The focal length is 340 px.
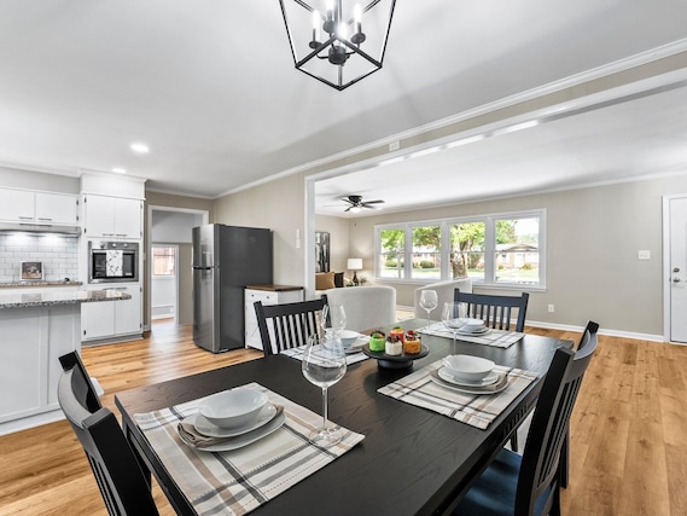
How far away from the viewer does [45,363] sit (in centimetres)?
249

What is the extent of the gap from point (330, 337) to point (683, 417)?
10.3 ft

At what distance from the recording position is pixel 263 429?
0.86m

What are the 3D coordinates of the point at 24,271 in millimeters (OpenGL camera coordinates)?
(-4150, -173, -4566)

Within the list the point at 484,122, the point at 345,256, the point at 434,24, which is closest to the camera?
the point at 434,24

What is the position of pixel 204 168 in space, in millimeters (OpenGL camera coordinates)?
(-1841, 1194, -4562)

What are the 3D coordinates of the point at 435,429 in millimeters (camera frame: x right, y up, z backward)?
(247, -458, -886)

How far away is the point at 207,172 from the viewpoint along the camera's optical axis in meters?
4.74

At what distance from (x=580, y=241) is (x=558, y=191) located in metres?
0.90

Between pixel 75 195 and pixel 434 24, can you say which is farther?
pixel 75 195

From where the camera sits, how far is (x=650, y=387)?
298cm

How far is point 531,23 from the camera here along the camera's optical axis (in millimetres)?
1713

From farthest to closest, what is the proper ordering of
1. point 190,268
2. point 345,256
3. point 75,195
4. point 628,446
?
point 345,256 > point 190,268 > point 75,195 > point 628,446

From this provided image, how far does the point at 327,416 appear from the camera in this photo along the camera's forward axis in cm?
96

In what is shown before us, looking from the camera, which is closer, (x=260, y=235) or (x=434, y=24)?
(x=434, y=24)

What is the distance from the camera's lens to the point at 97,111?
115 inches

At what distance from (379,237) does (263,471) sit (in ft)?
26.0

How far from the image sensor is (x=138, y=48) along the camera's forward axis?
2047 millimetres

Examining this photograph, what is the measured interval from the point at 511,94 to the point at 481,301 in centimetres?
153

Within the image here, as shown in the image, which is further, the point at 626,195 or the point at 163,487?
the point at 626,195

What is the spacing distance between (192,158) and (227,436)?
4.03 m

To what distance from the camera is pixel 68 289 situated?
447 centimetres

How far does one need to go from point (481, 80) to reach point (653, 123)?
2.07 metres
